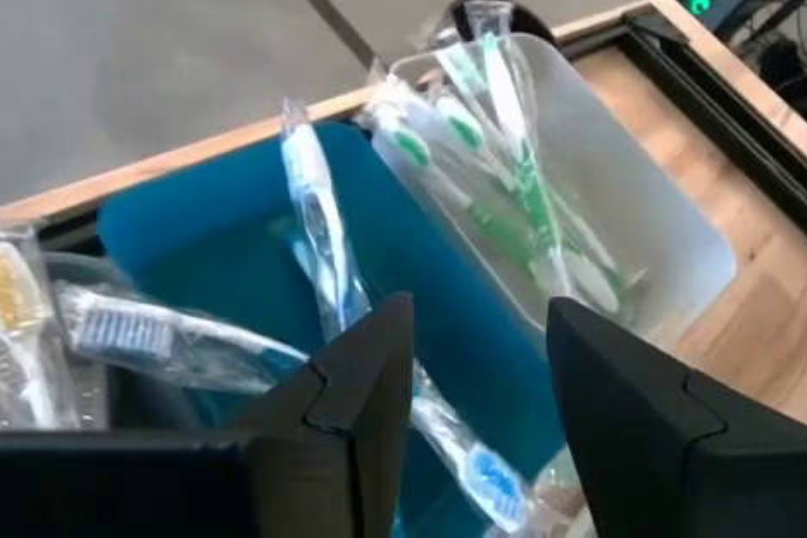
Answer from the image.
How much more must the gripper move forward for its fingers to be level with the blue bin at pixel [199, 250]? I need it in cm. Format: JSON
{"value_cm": 16.1}
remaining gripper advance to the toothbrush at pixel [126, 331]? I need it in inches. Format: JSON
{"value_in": 2.3}
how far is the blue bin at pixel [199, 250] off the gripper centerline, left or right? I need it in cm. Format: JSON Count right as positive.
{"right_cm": -12.7}
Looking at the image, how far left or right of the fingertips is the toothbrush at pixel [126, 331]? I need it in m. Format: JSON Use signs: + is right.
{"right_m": -0.107}
